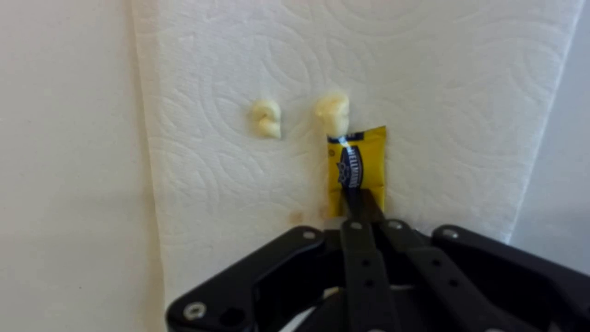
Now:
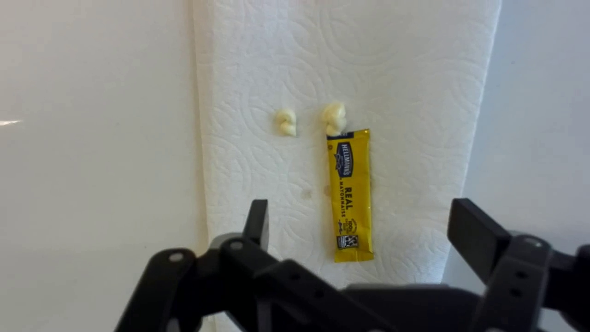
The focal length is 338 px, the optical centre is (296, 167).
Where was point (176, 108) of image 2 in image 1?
[110, 99]
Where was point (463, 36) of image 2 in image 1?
out of view
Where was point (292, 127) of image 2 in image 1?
[275, 126]
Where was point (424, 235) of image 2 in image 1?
hidden
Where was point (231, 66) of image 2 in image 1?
[184, 37]
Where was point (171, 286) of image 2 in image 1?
on the gripper
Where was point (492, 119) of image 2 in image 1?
[560, 113]
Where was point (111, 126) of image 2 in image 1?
[20, 124]
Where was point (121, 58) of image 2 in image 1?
[26, 26]
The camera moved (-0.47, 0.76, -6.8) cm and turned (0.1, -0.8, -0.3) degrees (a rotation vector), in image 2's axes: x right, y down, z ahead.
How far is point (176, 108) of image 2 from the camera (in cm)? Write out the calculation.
In image 1: (110, 99)
Lens distortion: small
Corrected for the turn = (110, 99) rotated by (-0.1, 0.8, 0.3) degrees = (117, 99)
Disparity in x = 117 - 176 = -59 px
Pixels from centre = 117 - 296 = -179 px
Depth = (focal length * move right - pixels from centre * move ahead) / disparity = (338 * (-0.47) - (-179) * (-6.8)) / (-59) = (-158.86 - 1217.2) / (-59) = -1376.06 / (-59) = 23.3 cm
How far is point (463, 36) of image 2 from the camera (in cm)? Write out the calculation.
In image 1: out of view, so can't triangulate
Depth by eye ≈ 18.7 cm
